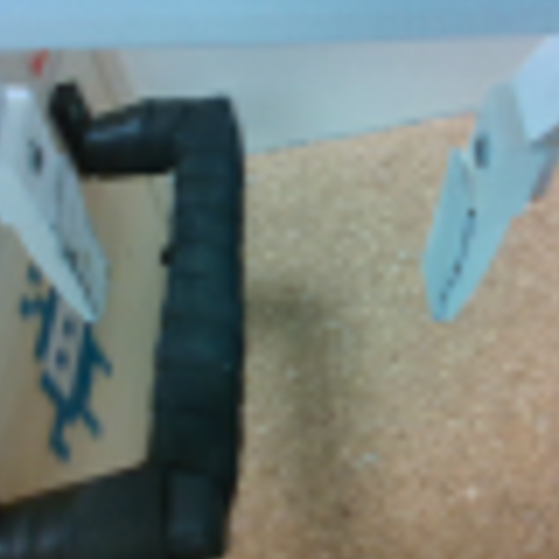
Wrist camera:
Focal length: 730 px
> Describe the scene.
Two pale gripper fingers reach in from the left and right over a speckled tan surface. On the left, a thick black segmented piece bends around a light wooden-looking panel with a dark blue design on it. The image is blurry, with a pale band across the top.
> Now determine: pixel column 520, row 331 or the black curved bar at column 199, row 303, which is farther from the camera?
pixel column 520, row 331
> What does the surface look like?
Speckled tan, like cork
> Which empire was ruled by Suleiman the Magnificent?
The Ottoman Empire
> Please determine how far apart pixel column 164, row 94 and pixel column 366, row 548 are.
13.8in
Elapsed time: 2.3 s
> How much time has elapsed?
2.3 s
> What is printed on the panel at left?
A dark blue design
